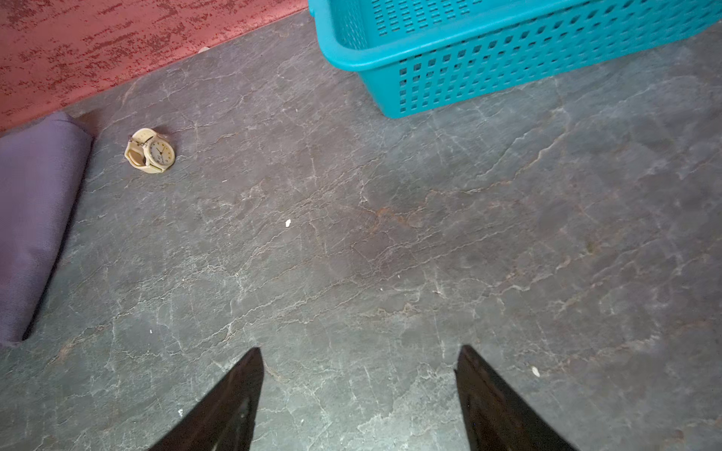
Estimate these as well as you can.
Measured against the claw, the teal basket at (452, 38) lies right.
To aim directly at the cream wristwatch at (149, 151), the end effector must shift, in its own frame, up.
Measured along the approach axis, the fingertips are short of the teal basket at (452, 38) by 11.6 centimetres.
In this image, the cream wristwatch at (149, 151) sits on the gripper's left.
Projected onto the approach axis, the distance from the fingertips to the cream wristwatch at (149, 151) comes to 23.0 centimetres.
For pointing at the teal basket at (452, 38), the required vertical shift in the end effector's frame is up.
